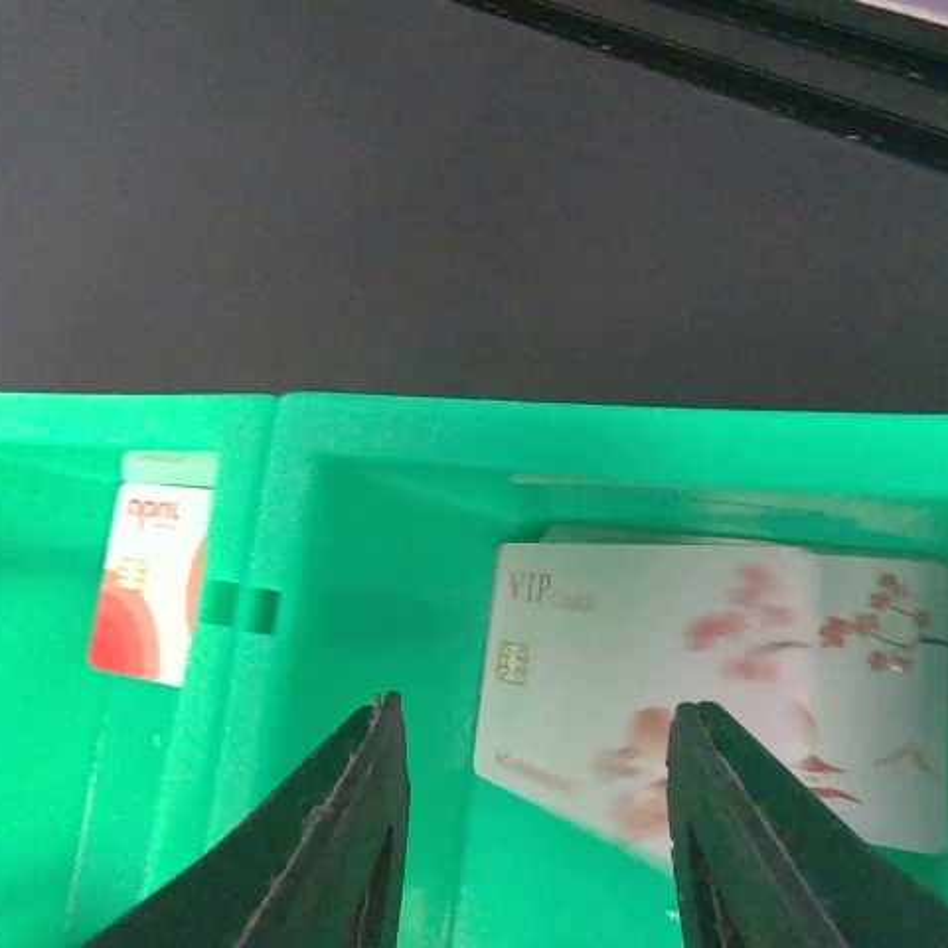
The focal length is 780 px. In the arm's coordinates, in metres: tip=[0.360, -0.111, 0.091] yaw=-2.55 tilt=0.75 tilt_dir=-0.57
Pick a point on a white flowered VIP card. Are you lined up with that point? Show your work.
White flowered VIP card: at (721, 674)
Spot straight below the gripper: (660, 704)
Gap right in the image: about 0.013 m
Gap up in the image: about 0.006 m
Image right, in the arm's axes = (cos(yaw), sin(yaw)) = (cos(-2.55), sin(-2.55)) = (-0.830, -0.558)
Image up, in the arm's axes = (-sin(yaw), cos(yaw)) = (0.558, -0.830)
Move = gap right * image right + gap up * image up = 0.013 * (-0.830, -0.558) + 0.006 * (0.558, -0.830) = (-0.007, -0.012) m
Target = tip + move = (0.360, -0.111) + (-0.007, -0.012) = (0.353, -0.123) m
Distance to move = sqrt((-0.007)^2 + (-0.012)^2) = 0.014 m
Lined up (within 0.02 m)? 0.014 < 0.02, so yes
